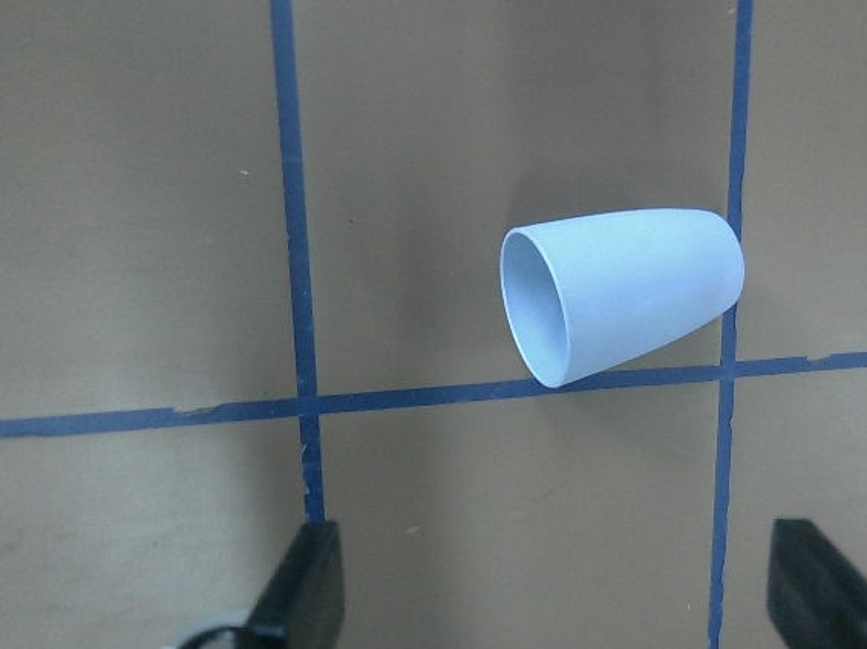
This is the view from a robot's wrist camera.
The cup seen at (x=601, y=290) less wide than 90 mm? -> Yes
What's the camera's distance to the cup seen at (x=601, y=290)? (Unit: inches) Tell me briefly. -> The cup seen at (x=601, y=290) lies at roughly 12.5 in from the camera.
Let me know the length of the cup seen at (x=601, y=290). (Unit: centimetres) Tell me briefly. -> End to end, the cup seen at (x=601, y=290) spans about 11.9 cm.
